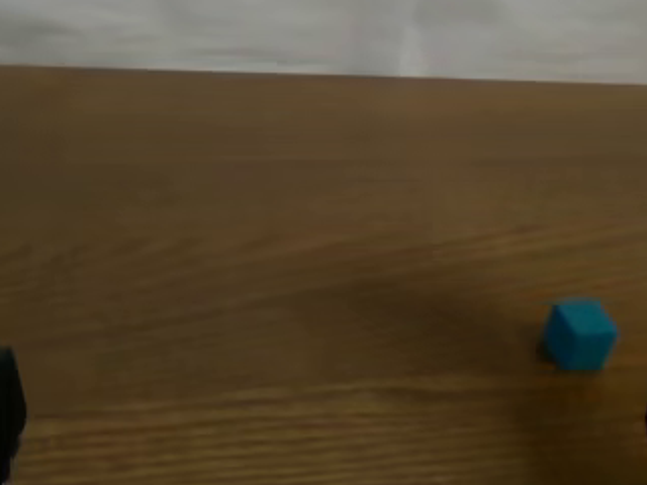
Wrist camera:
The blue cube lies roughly 28.5cm from the fingertips.
